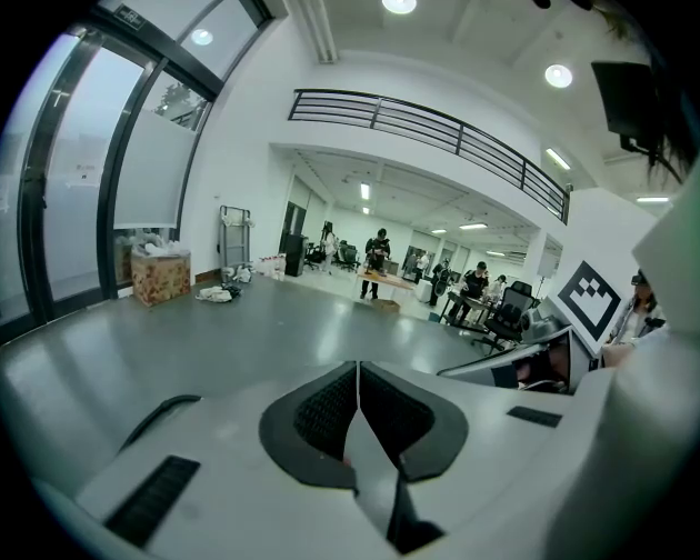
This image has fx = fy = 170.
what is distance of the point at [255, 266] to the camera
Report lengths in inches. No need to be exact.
121
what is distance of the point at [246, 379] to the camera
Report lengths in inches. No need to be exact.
36
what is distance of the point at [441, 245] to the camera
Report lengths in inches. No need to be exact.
204
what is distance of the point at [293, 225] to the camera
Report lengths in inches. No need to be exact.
191
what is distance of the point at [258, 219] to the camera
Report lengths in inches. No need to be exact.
113
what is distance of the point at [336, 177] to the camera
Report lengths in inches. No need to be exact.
166
